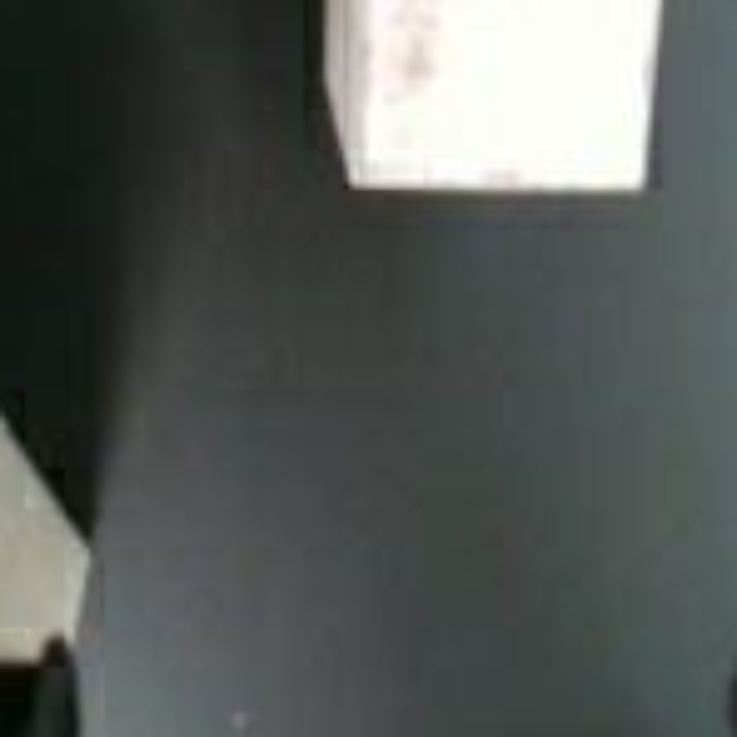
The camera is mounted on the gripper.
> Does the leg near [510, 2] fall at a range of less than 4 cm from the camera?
No
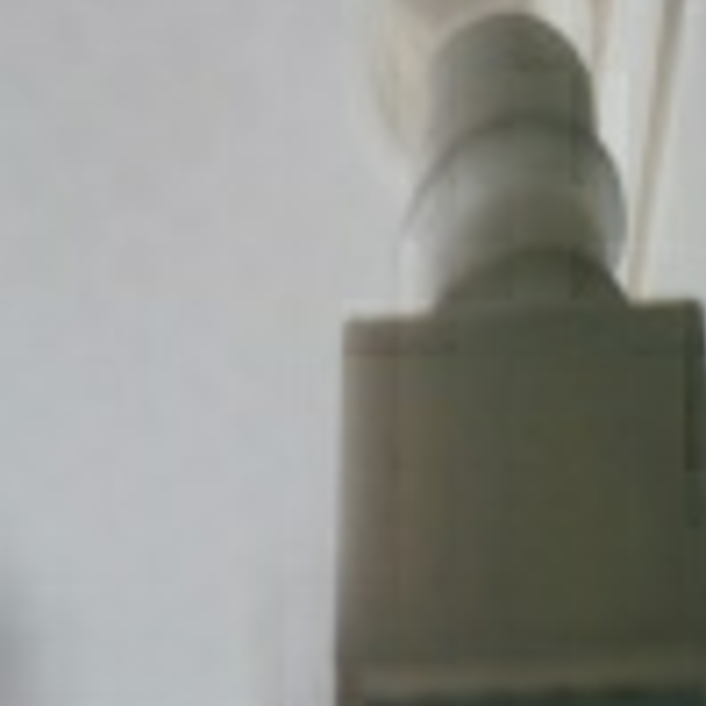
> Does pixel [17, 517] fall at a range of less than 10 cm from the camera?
No
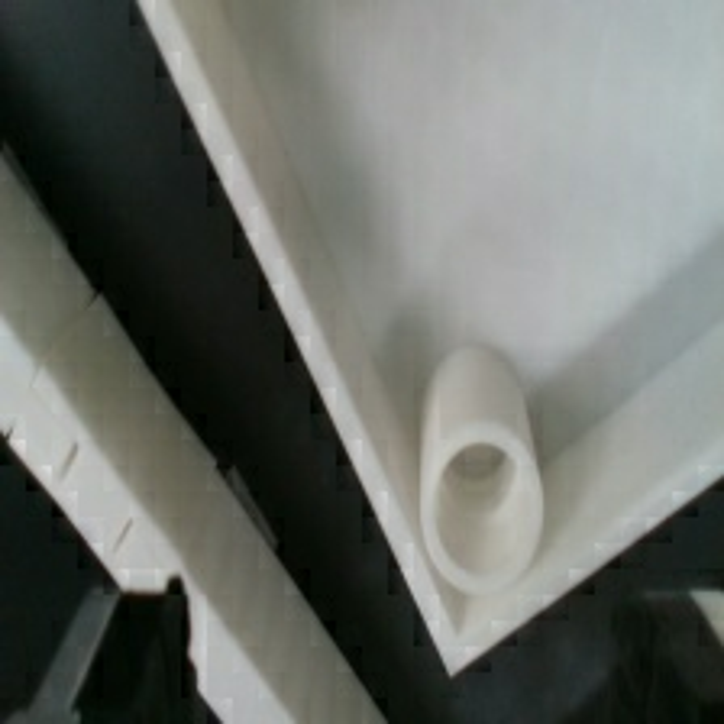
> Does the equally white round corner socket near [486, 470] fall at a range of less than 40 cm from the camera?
Yes
